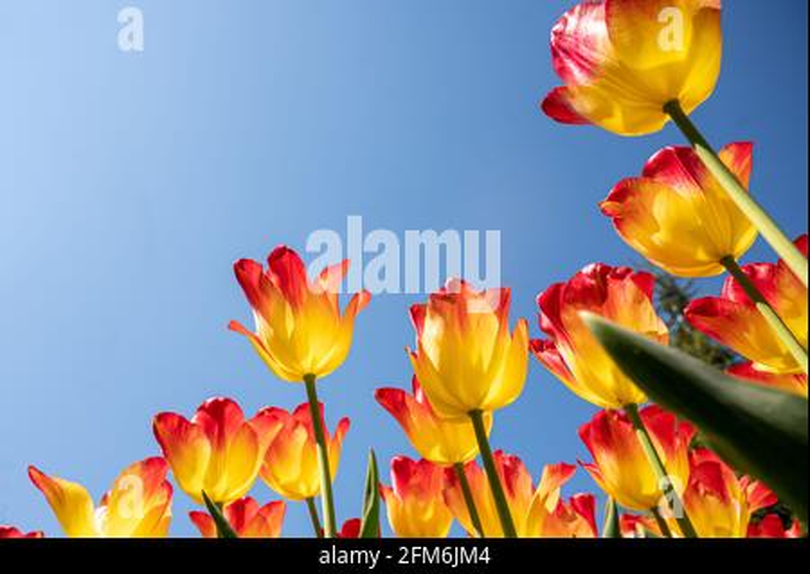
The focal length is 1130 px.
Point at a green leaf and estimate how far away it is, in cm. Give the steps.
Location: (371, 501)
Endpoints: (369, 537), (373, 450)
Apparent size = √((373 − 369)² + (537 − 450)²) = 87 px
Physical size ≈ 4.3 cm
Depth = focal length × physical size ÷ apparent size = 1130 × 4.3 ÷ 87 = 55.9 cm
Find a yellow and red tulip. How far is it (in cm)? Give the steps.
Location: (683, 211)
Endpoints: (602, 209), (749, 220)
Apparent size = √((749 − 602)² + (220 − 209)²) = 147 px
Physical size ≈ 7.7 cm
Depth = focal length × physical size ÷ apparent size = 1130 × 7.7 ÷ 147 = 59.2 cm
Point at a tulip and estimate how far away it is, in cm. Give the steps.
Location: (470, 362)
Endpoints: (454, 279), (506, 535)
Apparent size = √((506 − 454)² + (535 − 279)²) = 261 px
Physical size ≈ 13.2 cm
Depth = focal length × physical size ÷ apparent size = 1130 × 13.2 ÷ 261 = 57.1 cm
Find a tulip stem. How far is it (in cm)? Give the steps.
Location: (321, 457)
Endpoints: (310, 375), (332, 537)
Apparent size = √((332 − 310)² + (537 − 375)²) = 163 px
Physical size ≈ 7.9 cm
Depth = focal length × physical size ÷ apparent size = 1130 × 7.9 ÷ 163 = 54.8 cm
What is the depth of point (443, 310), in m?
0.58
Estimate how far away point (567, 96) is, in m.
0.54
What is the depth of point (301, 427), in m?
0.67
